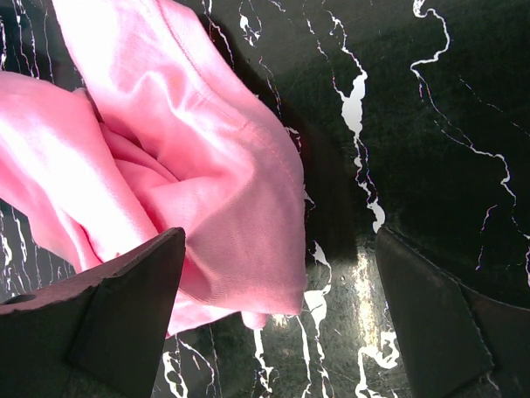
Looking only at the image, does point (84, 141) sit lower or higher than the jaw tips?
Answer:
Higher
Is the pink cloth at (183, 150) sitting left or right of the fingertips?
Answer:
Left
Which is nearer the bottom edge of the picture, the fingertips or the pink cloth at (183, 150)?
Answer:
The fingertips
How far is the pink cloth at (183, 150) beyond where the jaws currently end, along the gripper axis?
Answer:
5.6 centimetres
